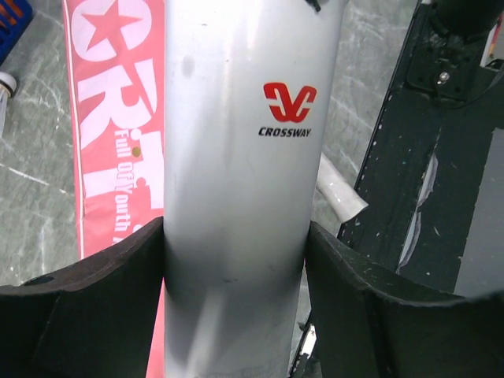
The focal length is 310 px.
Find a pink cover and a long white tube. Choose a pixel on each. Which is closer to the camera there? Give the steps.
Pink cover: pixel (114, 35), depth ≈ 36.1 cm
Long white tube: pixel (249, 74), depth ≈ 9.0 cm
Compare the depths: 9.0 < 36.1
Closer to the camera: long white tube
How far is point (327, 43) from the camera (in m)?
0.097
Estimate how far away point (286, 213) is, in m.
0.108
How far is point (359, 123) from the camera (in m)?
0.345
